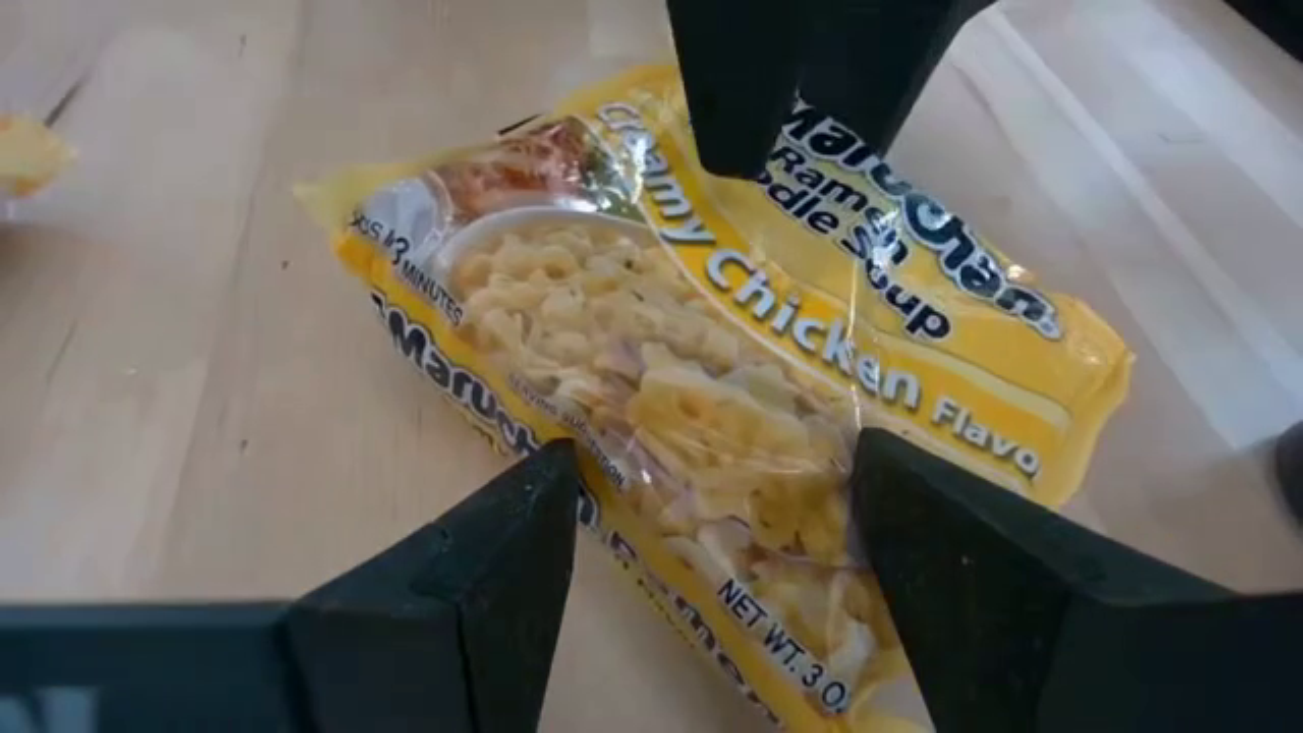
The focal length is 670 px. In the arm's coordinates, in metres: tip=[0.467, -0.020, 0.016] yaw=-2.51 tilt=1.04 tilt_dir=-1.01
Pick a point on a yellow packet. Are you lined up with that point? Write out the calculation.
Yellow packet: pixel (33, 151)
Where the gripper would land if lowered straight down: (712, 482)
Offset right in the picture ~ -0.147 m
Offset up in the picture ~ 0.074 m
Picture right, in the arm's axes = (cos(yaw), sin(yaw)) = (cos(-2.51), sin(-2.51)) = (-0.807, -0.590)
Picture up, in the arm's axes = (-sin(yaw), cos(yaw)) = (0.590, -0.807)
Move = offset right * picture right + offset up * picture up = -0.147 * (-0.807, -0.590) + 0.074 * (0.590, -0.807) = (0.162, 0.027) m
New position = tip + move = (0.467, -0.020) + (0.162, 0.027) = (0.629, 0.007) m
Distance to move = sqrt(0.162**2 + 0.027**2) = 0.164 m
Lined up (within 0.02 m)? 0.164 >= 0.02, so no
